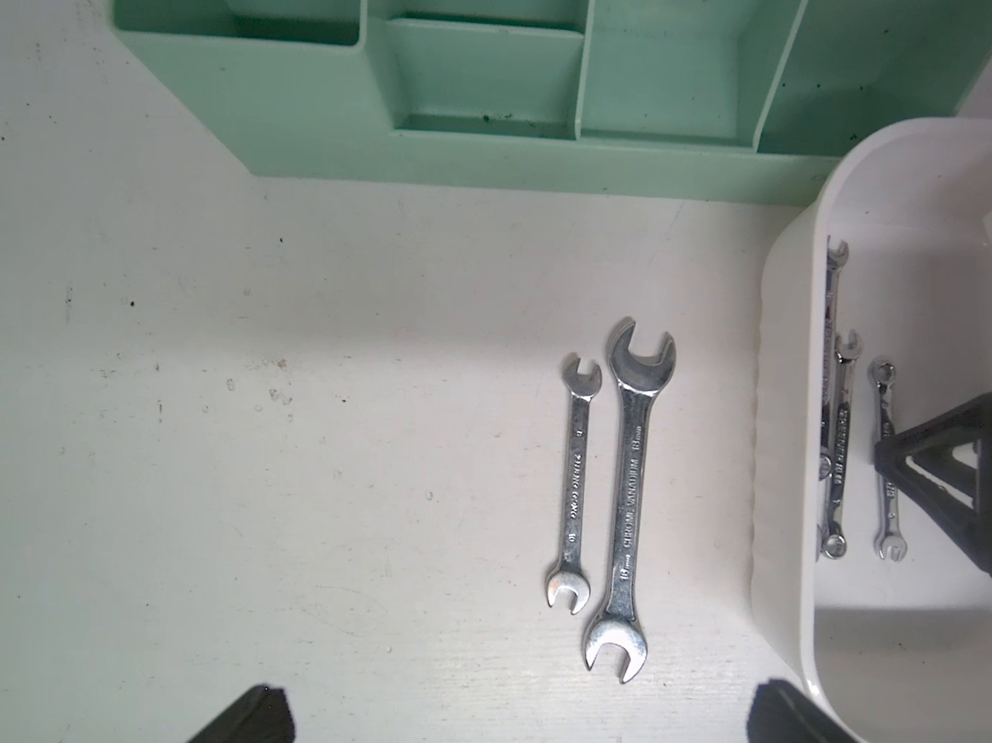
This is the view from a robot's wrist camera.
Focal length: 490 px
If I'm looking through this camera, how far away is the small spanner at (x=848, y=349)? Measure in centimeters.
The small spanner at (x=848, y=349) sits about 25.9 cm away.
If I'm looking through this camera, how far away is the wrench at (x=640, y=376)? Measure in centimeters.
The wrench at (x=640, y=376) sits about 25.4 cm away.
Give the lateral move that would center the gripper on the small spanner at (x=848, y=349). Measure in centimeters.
Approximately 17.1 cm to the right.
